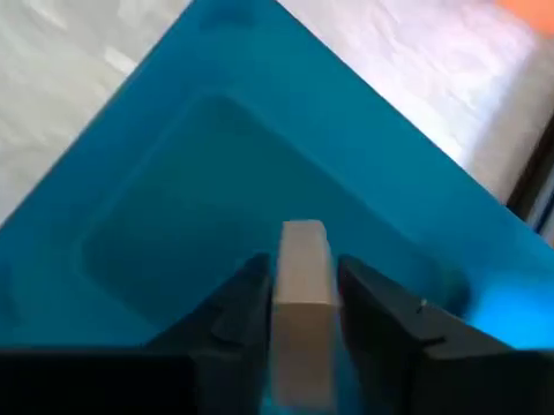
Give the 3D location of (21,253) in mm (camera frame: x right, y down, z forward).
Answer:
(-109, 20, 157)

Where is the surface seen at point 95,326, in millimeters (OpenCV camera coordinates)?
(-81, 53, 165)

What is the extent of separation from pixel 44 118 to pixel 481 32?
0.245m

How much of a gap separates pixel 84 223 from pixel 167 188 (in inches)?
1.55

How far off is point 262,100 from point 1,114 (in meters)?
0.116

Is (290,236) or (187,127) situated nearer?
(290,236)

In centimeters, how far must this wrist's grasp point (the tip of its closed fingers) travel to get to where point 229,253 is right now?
8.0

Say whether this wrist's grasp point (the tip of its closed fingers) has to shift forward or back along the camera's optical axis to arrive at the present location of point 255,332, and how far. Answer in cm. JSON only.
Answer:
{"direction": "back", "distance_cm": 4.7}

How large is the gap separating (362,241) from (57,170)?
0.496 feet

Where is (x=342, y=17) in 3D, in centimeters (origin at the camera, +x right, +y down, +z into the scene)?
(3.5, -10.2, 20.2)

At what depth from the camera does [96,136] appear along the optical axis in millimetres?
166

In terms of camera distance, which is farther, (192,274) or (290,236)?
(192,274)

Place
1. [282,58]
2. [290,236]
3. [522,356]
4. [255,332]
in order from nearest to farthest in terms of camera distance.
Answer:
1. [522,356]
2. [255,332]
3. [290,236]
4. [282,58]

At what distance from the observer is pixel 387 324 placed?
73 millimetres

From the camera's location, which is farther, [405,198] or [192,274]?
[405,198]

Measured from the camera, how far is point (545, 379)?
3.8cm

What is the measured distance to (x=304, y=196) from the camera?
0.193m

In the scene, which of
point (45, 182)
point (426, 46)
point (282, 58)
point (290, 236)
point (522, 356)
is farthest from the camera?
point (426, 46)

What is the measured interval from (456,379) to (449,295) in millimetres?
176

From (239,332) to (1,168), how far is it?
0.151m

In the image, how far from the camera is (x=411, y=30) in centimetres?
21.3

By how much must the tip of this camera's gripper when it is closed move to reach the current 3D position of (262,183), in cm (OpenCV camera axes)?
(-1.6, -3.0, 7.8)

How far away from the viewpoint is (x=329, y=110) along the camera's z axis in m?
0.196

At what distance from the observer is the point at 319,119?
7.67 inches

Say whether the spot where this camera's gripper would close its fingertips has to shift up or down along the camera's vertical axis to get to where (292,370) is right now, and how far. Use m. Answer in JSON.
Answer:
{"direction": "down", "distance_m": 0.018}

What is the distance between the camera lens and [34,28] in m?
0.161

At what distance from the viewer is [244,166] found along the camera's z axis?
0.185 meters
